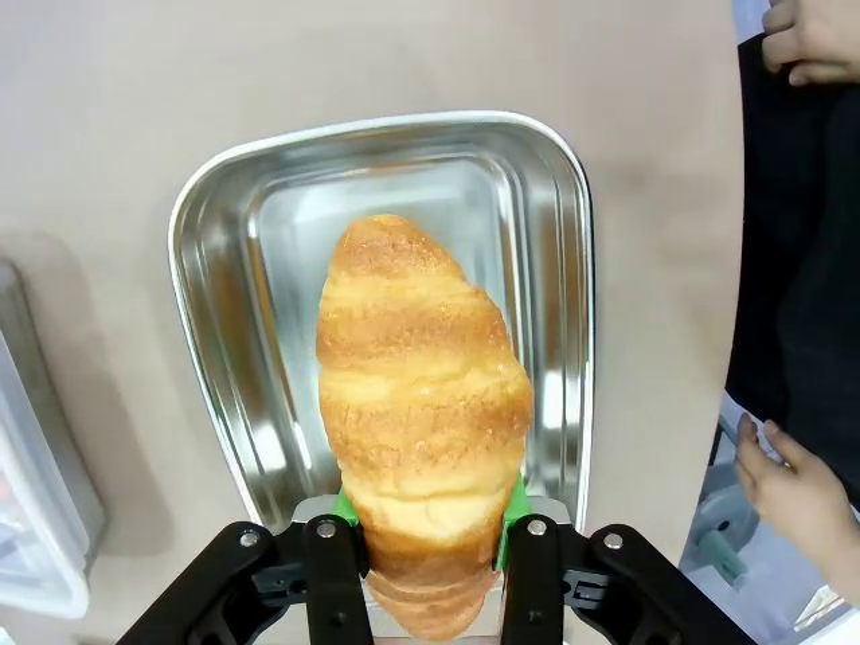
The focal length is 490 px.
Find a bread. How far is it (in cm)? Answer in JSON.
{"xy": [425, 389], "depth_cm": 10.1}
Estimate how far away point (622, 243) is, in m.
0.198
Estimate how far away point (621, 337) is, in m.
0.214
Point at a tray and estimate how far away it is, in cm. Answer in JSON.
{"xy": [491, 182], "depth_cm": 17.7}
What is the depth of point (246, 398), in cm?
16.5
